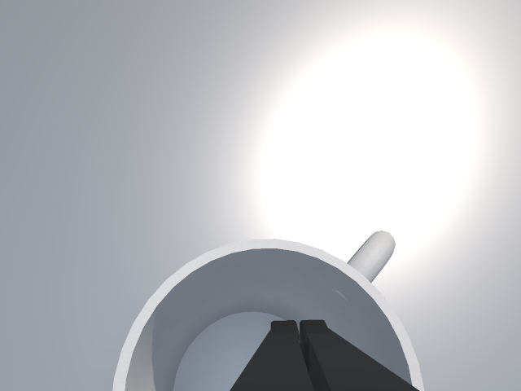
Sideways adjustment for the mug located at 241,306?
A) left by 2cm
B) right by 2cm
A
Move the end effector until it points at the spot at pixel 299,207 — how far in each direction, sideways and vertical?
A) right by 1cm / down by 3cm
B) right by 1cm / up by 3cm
B
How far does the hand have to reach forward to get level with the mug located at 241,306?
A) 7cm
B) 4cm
A
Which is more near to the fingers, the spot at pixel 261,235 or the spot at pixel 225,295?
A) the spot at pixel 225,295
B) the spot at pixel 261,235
A
